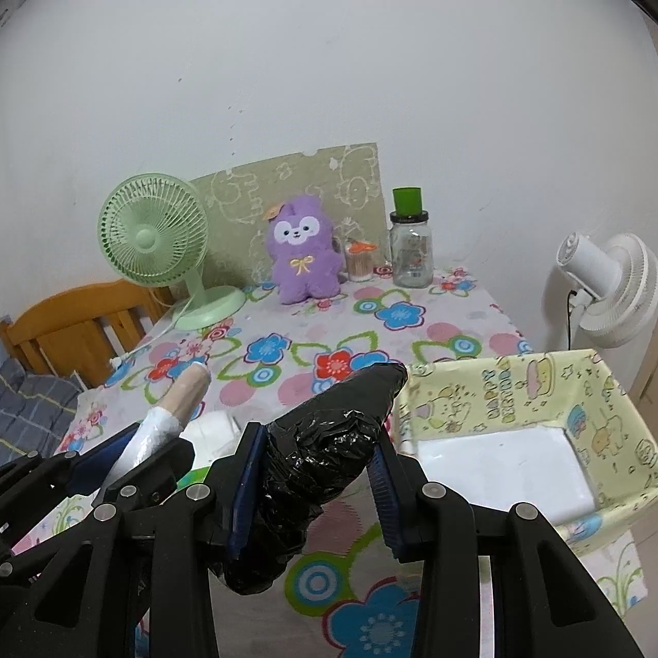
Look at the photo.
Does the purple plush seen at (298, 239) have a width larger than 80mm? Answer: Yes.
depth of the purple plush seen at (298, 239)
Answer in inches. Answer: 22.9in.
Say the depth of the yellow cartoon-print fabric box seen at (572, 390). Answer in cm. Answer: 22.6cm.
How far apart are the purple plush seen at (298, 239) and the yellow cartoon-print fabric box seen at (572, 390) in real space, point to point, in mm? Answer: 516mm.
